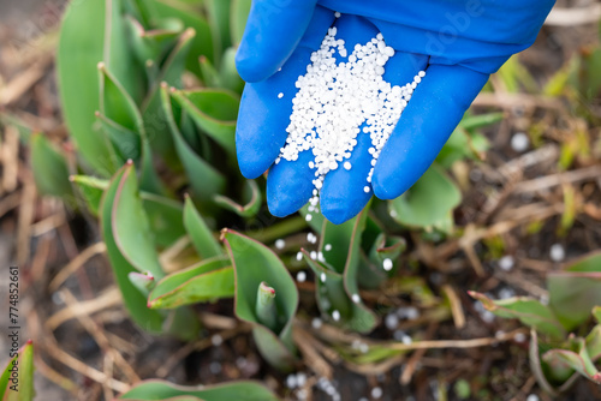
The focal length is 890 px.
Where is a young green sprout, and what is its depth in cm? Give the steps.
Position in the image: (267, 306)
Edge pixels: (262, 281), (271, 329)
Size in pixels = √((271 − 262)² + (329 − 281)²) = 49 px
Physical size ≈ 2.4 cm
Distance from the camera = focal length × physical size / size in pixels = 890 × 2.4 / 49 = 43.6 cm
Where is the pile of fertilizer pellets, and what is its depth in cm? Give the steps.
Position in the image: (343, 107)
Edge pixels: (307, 217), (381, 35)
Size in pixels = √((381 − 307)² + (217 − 35)²) = 196 px
Physical size ≈ 9.5 cm
Distance from the camera = focal length × physical size / size in pixels = 890 × 9.5 / 196 = 43.1 cm
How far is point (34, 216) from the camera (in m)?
0.587
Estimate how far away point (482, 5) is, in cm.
40.8
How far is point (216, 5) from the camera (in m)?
0.514
